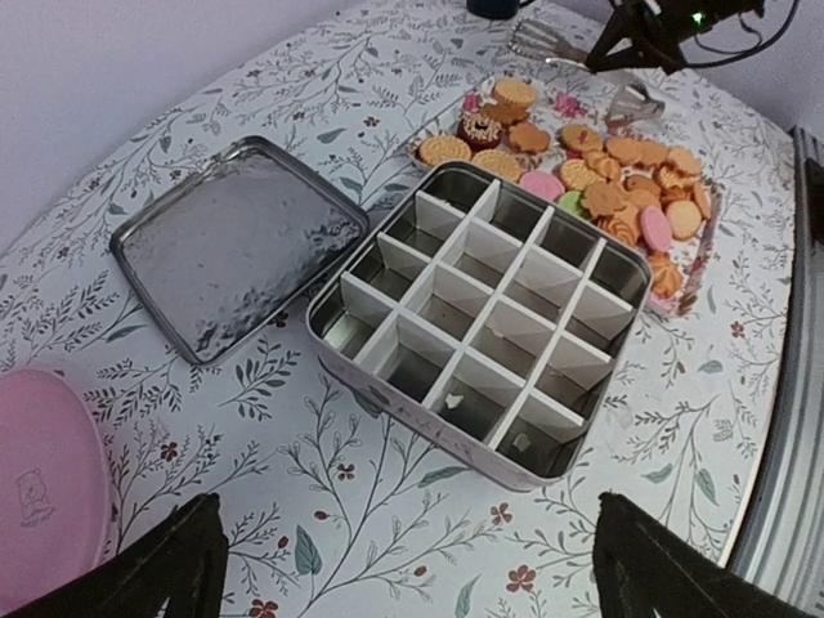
Determine whether the gripper is lined up with the tray at pixel <477, 322> to a tolerance of 3 cm.
A) No
B) Yes
A
Distance, please: fingertips to the pink plate at pixel <53, 460>.
A) 63.7 cm
B) 16.1 cm
C) 32.0 cm
D) 126.7 cm
C
Question for the scene: gripper goes 40 cm ahead in its facing direction — is the lid at pixel <215, 256> still beyond it?
A) No
B) Yes
A
Work out how far left or right the lid at pixel <215, 256> is from the claw.
A) right by 16.1 cm
B) left by 16.1 cm
B
Approach-axis distance from fingertips to the tray at pixel <477, 322>, please.
A) 17.1 cm
B) 29.3 cm
C) 9.9 cm
D) 50.5 cm
A
